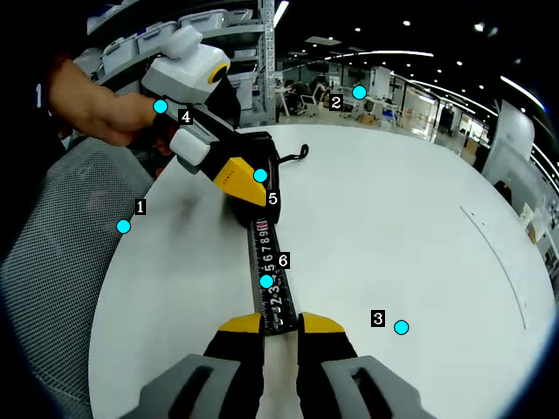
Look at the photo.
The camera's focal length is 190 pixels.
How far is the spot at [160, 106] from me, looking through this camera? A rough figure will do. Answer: approx. 114 millimetres
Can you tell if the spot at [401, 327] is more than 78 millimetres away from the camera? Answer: yep
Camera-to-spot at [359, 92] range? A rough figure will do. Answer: approx. 3764 millimetres
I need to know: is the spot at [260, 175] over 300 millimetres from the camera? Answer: nope
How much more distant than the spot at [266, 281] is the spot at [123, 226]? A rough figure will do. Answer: approx. 91 millimetres
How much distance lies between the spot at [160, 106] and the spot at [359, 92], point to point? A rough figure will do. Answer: approx. 5421 millimetres
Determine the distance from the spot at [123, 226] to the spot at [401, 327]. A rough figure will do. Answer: approx. 380 millimetres
